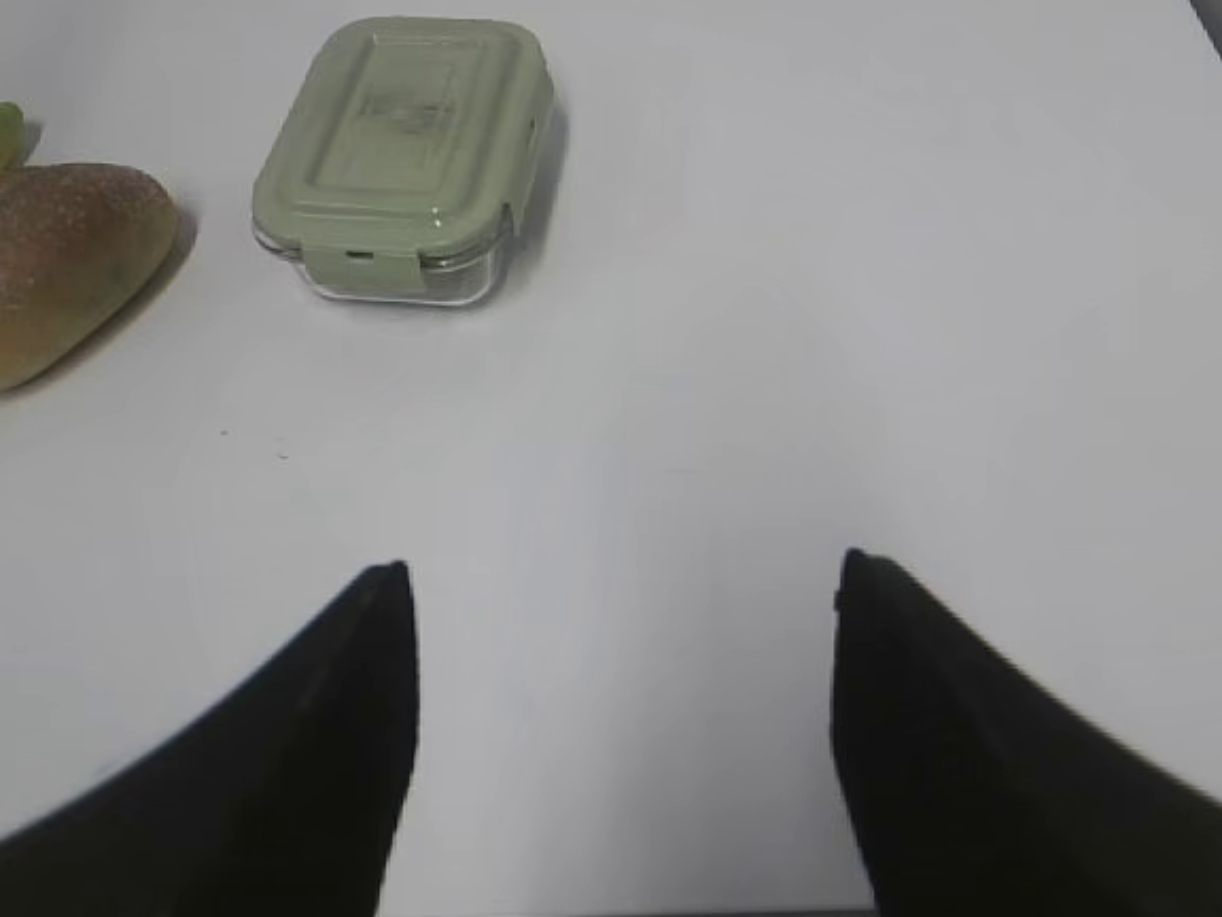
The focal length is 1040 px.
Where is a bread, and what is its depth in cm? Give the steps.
Position in the image: (45, 262)
Edges: (63, 166), (63, 353)
Span in the image = 353 - 166 = 187 px
Actual span ≈ 7.5 cm
Depth = focal length × actual span / span in the image = 1040 × 7.5 / 187 = 41.7 cm
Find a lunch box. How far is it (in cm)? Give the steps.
Position in the image: (402, 160)
Edges: (275, 142), (542, 176)
Span in the image = √((542 - 275)² + (176 - 142)²) = 269 px
Actual span ≈ 10.8 cm
Depth = focal length × actual span / span in the image = 1040 × 10.8 / 269 = 41.8 cm
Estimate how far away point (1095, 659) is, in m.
0.350
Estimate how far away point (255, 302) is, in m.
0.454
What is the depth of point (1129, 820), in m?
0.070
